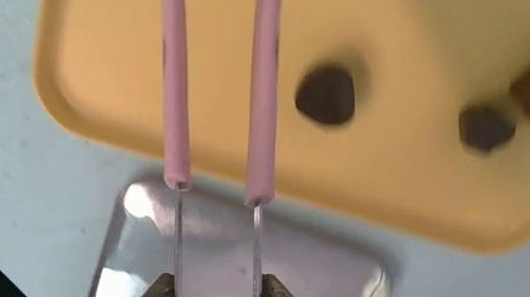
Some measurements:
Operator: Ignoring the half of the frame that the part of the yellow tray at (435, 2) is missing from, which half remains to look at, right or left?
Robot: right
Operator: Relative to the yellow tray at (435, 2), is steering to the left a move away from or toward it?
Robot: away from
